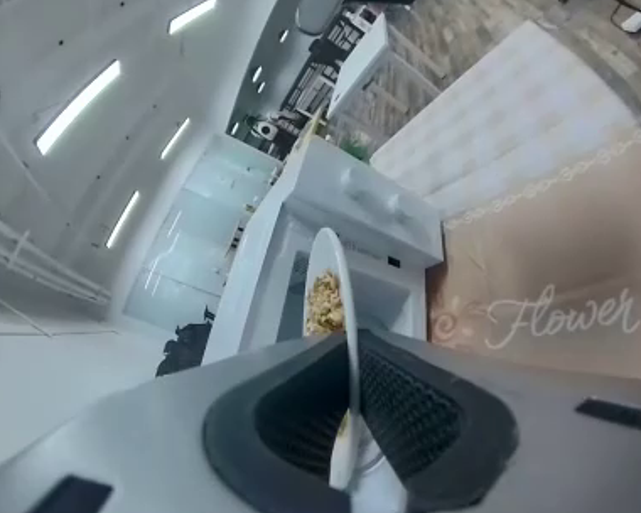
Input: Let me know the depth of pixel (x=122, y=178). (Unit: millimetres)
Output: 4367 millimetres.
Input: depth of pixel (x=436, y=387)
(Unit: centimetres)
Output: 7 centimetres.
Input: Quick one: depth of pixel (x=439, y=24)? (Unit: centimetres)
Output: 196 centimetres.
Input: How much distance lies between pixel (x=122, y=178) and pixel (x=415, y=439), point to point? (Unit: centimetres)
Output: 612 centimetres.
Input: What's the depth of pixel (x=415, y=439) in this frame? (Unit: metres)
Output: 0.07 metres.
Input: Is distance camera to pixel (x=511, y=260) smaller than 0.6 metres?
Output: Yep.
